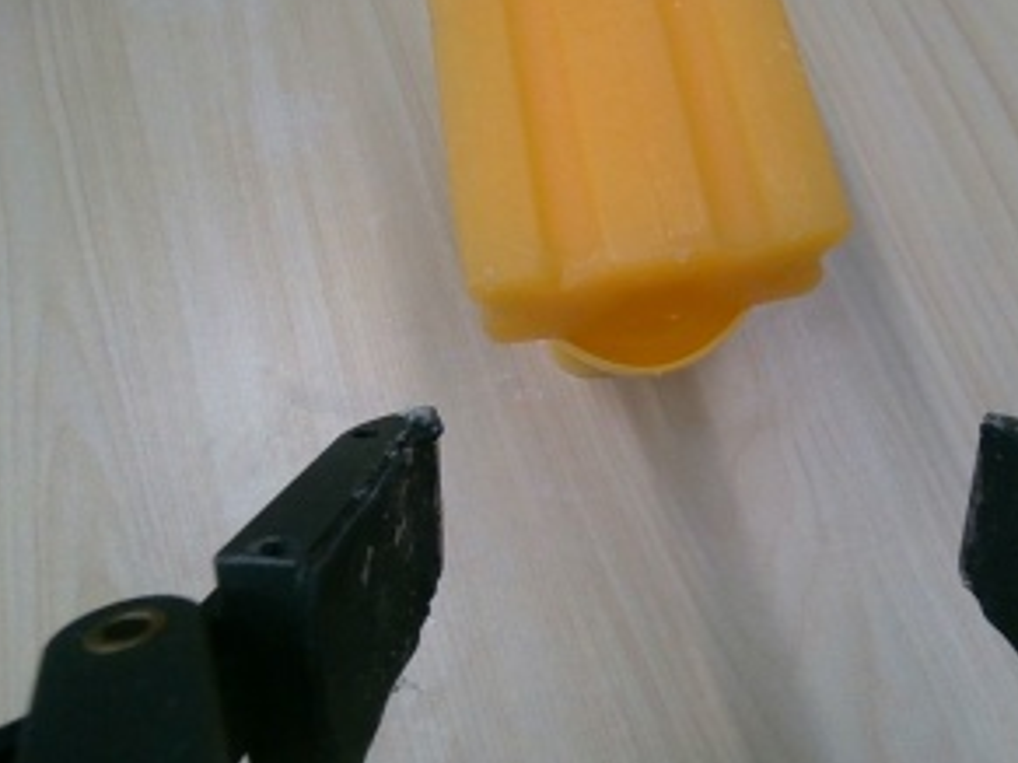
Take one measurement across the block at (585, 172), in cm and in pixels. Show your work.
True size: about 7.1 cm
Edge pixels: (448, 187), (827, 147)
Apparent size = sqrt((827 - 448)^2 + (187 - 147)^2) = 381 px
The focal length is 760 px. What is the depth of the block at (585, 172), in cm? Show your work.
Distance from the camera = focal length * true size / apparent size = 760 * 7.1 / 381 = 14.2 cm
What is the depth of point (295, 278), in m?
0.227
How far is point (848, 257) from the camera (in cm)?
22.9
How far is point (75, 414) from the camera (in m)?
0.215
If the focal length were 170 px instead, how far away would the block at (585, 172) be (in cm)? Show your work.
Distance from the camera = focal length * true size / apparent size = 170 * 7.1 / 381 = 3.2 cm
